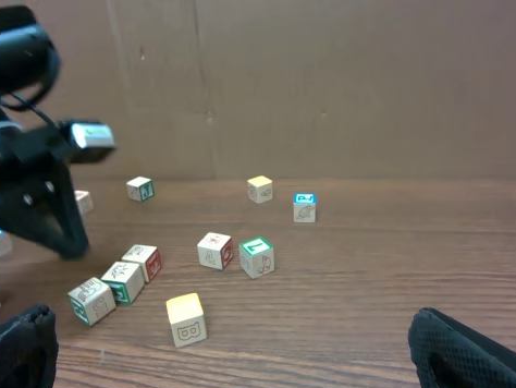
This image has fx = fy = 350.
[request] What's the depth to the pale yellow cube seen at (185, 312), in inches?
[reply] About 12.2 inches.
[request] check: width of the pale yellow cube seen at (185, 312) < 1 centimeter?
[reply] No.
